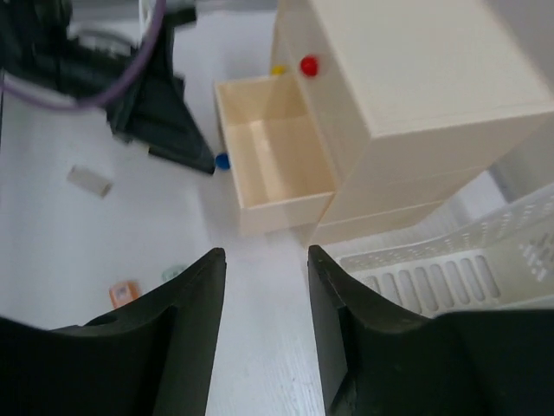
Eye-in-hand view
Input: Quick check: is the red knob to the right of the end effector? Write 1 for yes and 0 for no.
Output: 1
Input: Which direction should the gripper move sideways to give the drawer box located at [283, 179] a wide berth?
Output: left
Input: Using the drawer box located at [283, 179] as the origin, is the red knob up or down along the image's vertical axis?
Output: up
